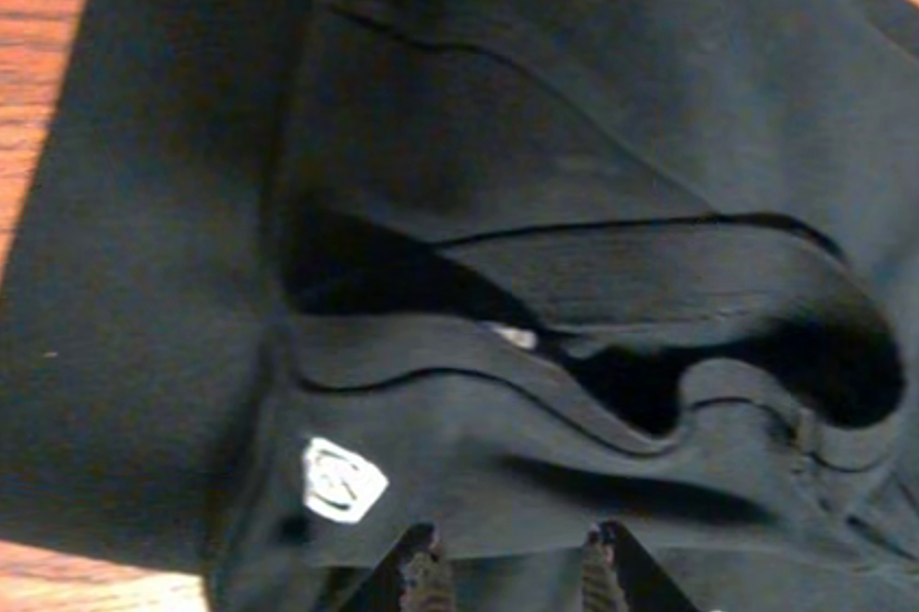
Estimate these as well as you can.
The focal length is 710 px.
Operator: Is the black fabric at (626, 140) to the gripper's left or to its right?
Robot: right
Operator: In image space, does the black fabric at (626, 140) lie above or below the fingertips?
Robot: above
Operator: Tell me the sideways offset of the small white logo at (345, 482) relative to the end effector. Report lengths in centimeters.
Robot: 3.3 left
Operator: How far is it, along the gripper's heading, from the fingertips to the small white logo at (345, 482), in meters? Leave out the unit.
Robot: 0.039
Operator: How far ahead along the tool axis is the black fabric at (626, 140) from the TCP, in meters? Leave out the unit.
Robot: 0.097
